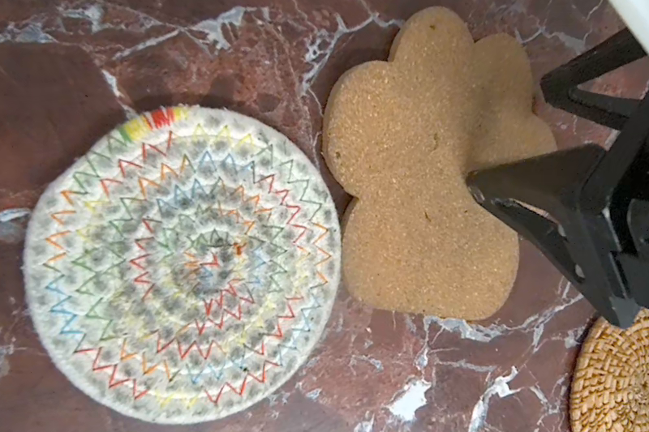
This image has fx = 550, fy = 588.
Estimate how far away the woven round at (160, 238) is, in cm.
18.6
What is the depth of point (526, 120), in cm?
25.4
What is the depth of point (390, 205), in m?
0.226
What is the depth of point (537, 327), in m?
0.274
